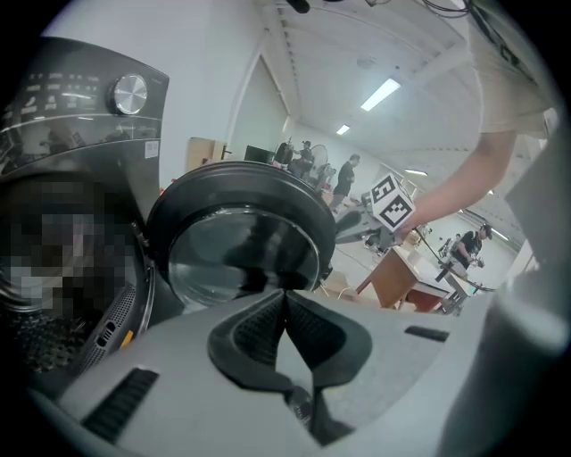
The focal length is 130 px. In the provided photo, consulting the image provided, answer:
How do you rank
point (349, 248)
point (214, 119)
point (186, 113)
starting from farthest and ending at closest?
point (349, 248)
point (214, 119)
point (186, 113)

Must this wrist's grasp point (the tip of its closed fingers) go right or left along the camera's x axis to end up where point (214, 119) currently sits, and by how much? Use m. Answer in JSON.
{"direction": "left", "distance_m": 0.747}

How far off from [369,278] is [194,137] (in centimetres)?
211.1

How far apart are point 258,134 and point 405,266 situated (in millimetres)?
3472

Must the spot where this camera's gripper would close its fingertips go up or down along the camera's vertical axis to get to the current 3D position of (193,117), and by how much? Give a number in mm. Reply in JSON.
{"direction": "up", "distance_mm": 1022}

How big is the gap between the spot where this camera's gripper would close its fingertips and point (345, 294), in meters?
1.281

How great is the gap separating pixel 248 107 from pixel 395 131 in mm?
3737

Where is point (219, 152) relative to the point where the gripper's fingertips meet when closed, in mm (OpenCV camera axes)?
(-734, -895, 1263)

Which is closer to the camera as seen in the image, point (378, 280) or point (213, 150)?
point (378, 280)

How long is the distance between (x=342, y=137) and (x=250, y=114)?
12.936 feet

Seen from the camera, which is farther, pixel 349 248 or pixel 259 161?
pixel 349 248

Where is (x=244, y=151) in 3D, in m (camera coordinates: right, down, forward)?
(-0.797, -1.548, 2.584)

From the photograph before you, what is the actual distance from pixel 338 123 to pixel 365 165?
1891 millimetres

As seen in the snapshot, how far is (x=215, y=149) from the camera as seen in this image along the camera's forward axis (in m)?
1.315

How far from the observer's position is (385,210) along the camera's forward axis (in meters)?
0.205

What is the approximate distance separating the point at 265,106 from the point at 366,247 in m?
3.882

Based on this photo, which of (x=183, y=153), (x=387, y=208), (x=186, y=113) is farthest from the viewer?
(x=183, y=153)

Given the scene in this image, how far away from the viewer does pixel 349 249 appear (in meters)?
2.429

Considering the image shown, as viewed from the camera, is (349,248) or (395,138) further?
(395,138)

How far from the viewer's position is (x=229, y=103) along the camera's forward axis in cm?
121.8

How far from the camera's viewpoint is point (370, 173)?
462.9 cm

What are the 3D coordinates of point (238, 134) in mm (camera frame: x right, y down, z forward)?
(-778, -1597, 2064)

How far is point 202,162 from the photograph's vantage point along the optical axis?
4.241ft

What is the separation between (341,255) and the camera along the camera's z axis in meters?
2.153

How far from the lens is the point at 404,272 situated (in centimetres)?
73.8

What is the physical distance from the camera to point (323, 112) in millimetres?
3553

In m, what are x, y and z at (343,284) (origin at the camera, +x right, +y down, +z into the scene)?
(0.678, 0.660, 1.367)
